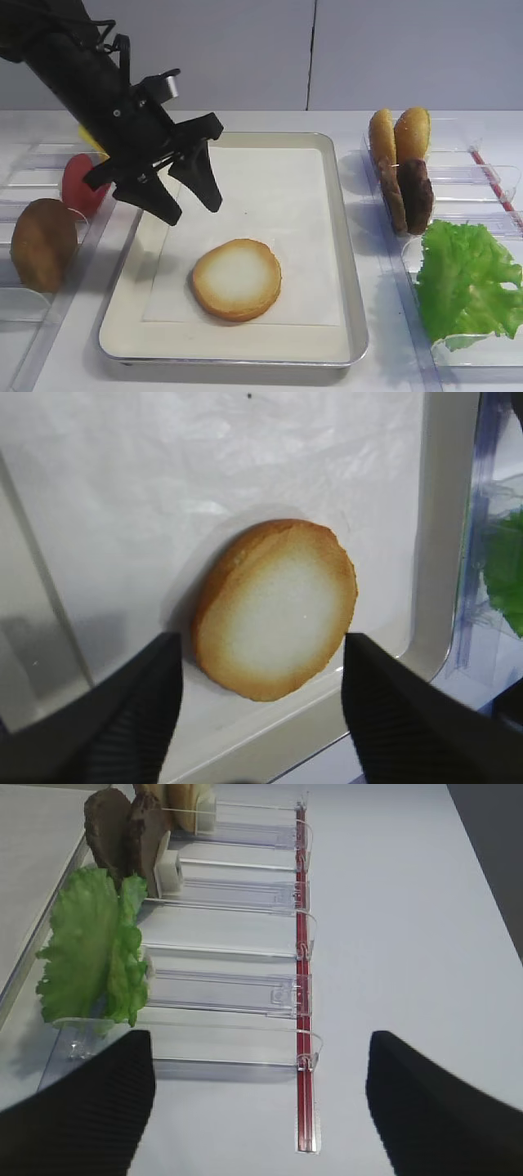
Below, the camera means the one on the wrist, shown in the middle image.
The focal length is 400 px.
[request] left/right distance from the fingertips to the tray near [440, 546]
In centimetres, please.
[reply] Right: 11.3 cm.
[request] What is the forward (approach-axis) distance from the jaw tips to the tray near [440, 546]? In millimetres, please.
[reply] 139 mm.
